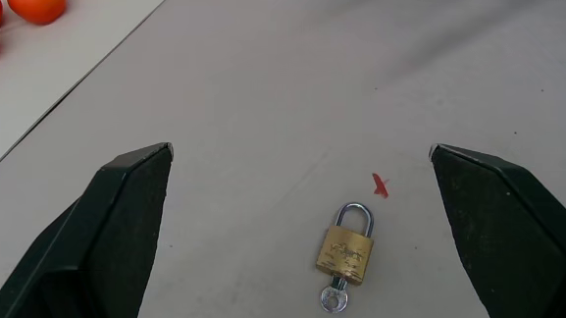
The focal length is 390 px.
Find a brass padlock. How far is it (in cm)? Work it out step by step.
Position in the image: (344, 251)
Edges: (326, 309), (361, 204)
Apparent size = √((361 − 326)² + (309 − 204)²) = 111 px
Physical size ≈ 5.5 cm
Depth = focal length × physical size ÷ apparent size = 390 × 5.5 ÷ 111 = 19.3 cm
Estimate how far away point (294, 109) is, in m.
0.241
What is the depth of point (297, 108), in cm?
24.1
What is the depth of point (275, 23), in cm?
28.9
